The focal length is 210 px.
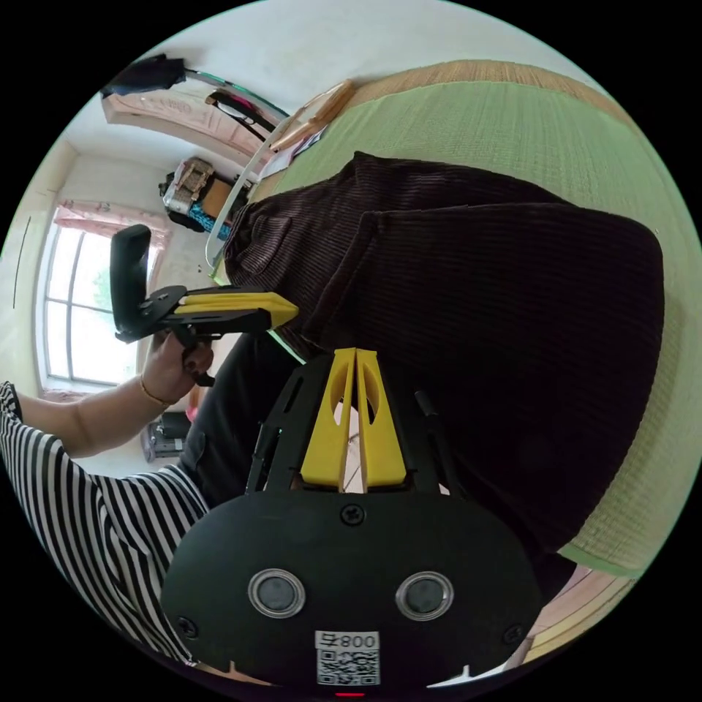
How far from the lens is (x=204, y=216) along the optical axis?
2345 millimetres

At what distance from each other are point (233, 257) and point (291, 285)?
405mm

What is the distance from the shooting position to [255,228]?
56.3 cm

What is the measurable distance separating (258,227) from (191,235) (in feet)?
13.86

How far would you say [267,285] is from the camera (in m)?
0.47

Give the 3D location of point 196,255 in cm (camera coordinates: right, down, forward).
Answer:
(-323.4, -207.9, 315.8)

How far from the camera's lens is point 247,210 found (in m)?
0.59

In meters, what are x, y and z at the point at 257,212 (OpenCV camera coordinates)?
(-0.344, -0.507, 0.569)

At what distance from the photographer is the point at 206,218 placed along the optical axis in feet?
7.85

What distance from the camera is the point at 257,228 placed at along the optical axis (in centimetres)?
55.9

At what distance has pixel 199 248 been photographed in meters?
3.14

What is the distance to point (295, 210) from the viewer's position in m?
0.47

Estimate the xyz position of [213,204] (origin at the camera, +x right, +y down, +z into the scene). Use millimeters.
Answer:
(-2274, -2450, 2281)

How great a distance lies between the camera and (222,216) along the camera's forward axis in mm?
989

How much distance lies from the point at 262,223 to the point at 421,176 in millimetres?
527
